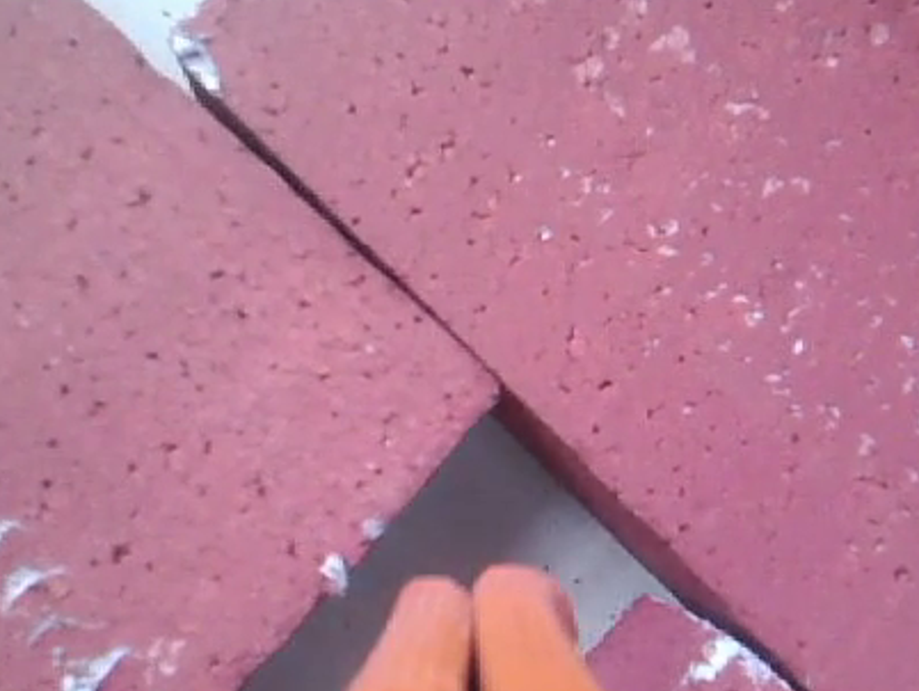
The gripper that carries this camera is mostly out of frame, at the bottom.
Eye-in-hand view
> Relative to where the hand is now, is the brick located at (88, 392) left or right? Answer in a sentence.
Compared with the jaws, the brick located at (88, 392) is off to the left.
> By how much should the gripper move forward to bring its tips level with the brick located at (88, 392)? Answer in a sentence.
Along the gripper's pointing direction, the brick located at (88, 392) lies ahead of the fingertips by 5.4cm.
